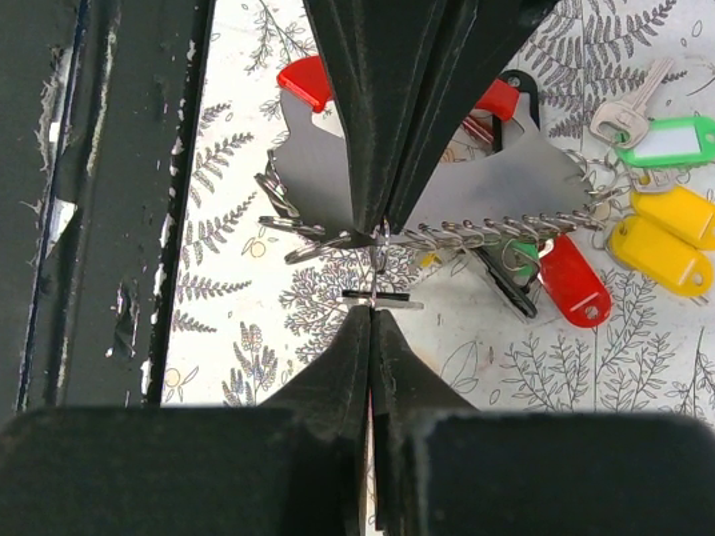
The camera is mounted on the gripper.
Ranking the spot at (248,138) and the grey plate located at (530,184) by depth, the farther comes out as the spot at (248,138).
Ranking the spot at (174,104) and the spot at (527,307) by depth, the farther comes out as the spot at (174,104).
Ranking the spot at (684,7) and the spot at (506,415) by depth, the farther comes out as the spot at (684,7).
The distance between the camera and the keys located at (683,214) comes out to 22.8 centimetres.
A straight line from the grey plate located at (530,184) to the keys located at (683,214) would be 7.9 centimetres long.
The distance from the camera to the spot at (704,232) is 22.6 centimetres.
